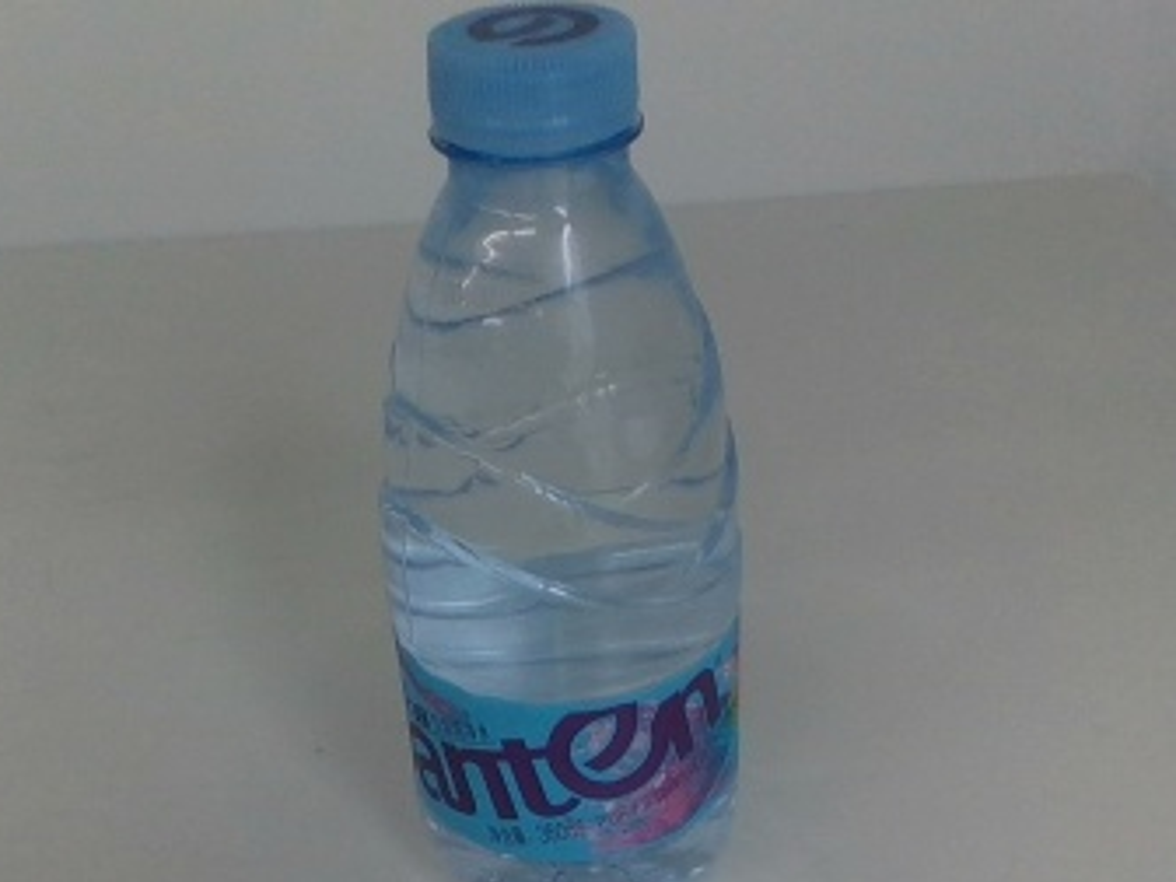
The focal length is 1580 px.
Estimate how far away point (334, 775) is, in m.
0.366
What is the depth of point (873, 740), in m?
0.363
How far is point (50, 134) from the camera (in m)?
0.608
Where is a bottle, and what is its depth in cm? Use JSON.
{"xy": [558, 435], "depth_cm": 25.4}
